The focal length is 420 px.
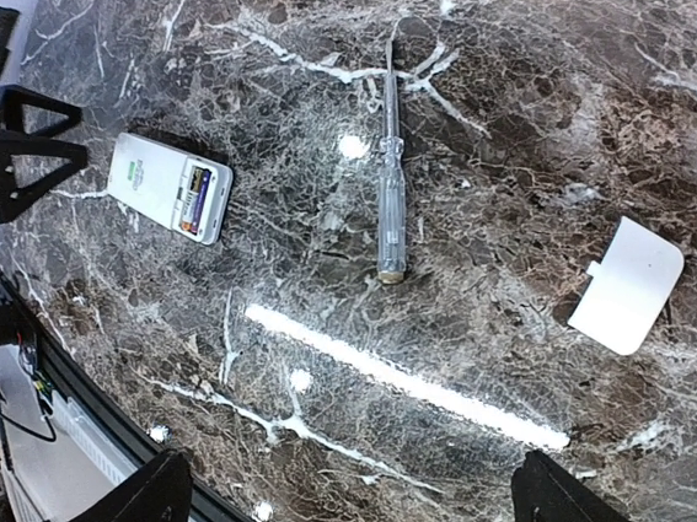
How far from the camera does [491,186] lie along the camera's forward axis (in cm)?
19.1

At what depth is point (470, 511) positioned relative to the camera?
20.5 cm

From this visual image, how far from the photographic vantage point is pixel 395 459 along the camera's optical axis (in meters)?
0.23

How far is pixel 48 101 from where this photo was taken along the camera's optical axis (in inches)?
11.49

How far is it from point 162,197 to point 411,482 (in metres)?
0.25

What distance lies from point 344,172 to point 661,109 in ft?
0.55

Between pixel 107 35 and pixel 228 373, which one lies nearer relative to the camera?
pixel 228 373

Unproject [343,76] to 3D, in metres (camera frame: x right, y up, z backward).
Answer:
(-0.003, 0.105, -0.225)

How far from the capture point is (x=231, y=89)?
0.871 feet

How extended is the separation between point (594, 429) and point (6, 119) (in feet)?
1.59

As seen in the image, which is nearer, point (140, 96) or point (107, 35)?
point (140, 96)

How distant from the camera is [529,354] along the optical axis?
18.7 cm

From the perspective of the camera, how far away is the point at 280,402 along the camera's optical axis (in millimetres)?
262

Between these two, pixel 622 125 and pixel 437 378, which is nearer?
pixel 622 125

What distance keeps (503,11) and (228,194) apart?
20.1 centimetres

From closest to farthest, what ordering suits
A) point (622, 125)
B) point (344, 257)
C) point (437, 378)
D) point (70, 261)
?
point (622, 125) → point (437, 378) → point (344, 257) → point (70, 261)

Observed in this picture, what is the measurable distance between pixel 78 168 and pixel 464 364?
0.29 m

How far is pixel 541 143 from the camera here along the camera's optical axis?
0.585 ft

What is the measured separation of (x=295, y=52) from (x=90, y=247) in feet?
0.95

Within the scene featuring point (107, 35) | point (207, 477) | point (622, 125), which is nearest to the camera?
point (622, 125)

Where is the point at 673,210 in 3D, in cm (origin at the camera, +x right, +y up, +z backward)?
(14.6, 2.3, -15.0)

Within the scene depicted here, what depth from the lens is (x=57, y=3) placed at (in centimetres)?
43.5

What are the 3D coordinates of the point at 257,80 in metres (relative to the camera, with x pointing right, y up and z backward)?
(-0.060, 0.118, -0.254)
